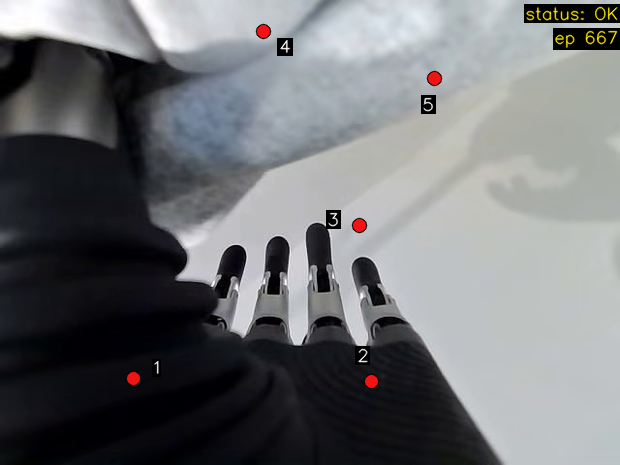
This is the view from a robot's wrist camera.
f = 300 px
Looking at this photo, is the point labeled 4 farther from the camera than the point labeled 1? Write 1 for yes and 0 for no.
1
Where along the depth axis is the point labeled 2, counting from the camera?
75mm
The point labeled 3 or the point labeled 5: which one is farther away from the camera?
the point labeled 3
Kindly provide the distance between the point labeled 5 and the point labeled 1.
99mm
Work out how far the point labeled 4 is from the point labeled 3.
340mm
